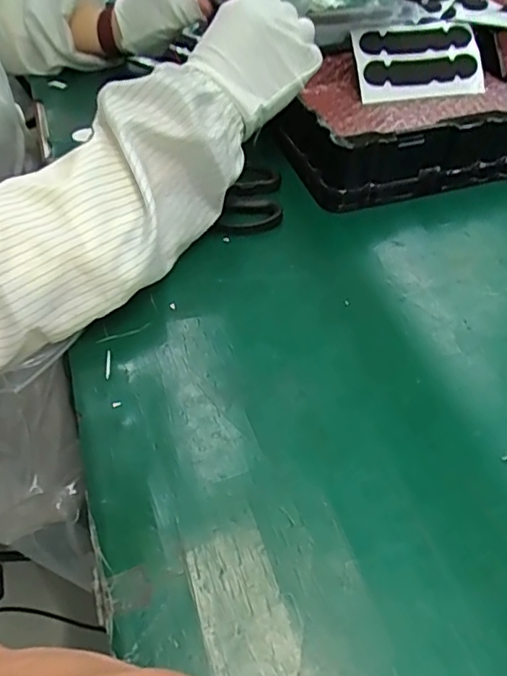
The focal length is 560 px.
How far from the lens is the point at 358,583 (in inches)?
10.70

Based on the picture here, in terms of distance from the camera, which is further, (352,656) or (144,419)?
(144,419)

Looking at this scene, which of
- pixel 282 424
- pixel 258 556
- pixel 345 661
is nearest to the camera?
pixel 345 661

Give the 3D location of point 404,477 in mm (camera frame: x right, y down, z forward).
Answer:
(83, 77, 311)

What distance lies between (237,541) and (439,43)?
19.89 inches

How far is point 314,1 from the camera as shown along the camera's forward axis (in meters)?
0.51

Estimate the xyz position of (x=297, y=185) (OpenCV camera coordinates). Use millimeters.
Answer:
(38, -129, 482)

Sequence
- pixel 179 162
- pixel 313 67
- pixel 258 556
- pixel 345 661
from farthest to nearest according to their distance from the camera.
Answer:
pixel 313 67
pixel 179 162
pixel 258 556
pixel 345 661

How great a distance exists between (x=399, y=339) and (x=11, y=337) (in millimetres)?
244

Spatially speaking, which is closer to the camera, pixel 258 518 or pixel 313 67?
pixel 258 518

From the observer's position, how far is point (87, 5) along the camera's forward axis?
566 mm

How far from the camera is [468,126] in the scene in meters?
0.46

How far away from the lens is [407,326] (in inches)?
15.17

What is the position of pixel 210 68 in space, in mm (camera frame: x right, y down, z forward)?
(-30, -190, 401)

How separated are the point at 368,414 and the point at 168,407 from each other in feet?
0.39

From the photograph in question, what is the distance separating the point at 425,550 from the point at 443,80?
44.8 centimetres

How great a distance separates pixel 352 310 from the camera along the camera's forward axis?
39.2cm

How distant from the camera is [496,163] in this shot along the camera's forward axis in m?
0.48

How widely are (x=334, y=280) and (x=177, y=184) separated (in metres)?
0.13

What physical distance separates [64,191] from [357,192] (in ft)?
0.77

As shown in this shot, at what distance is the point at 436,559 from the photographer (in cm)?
28.1

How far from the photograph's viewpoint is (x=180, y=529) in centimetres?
28.5

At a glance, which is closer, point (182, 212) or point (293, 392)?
point (293, 392)
